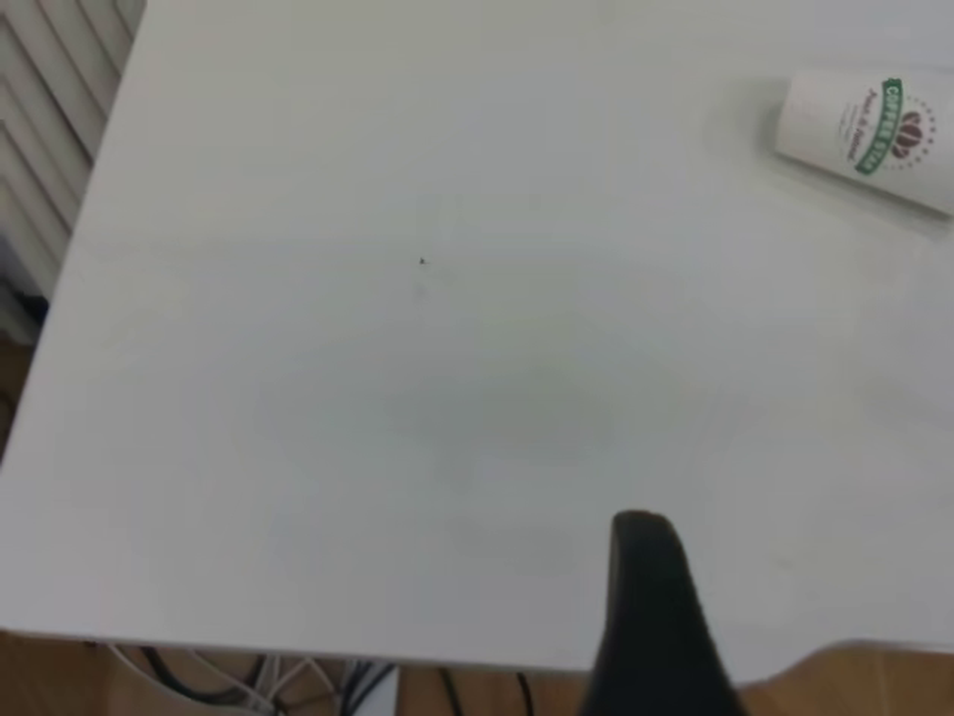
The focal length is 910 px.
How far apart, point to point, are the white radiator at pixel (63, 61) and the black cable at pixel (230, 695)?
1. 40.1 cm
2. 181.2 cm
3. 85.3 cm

3. 85.3 cm

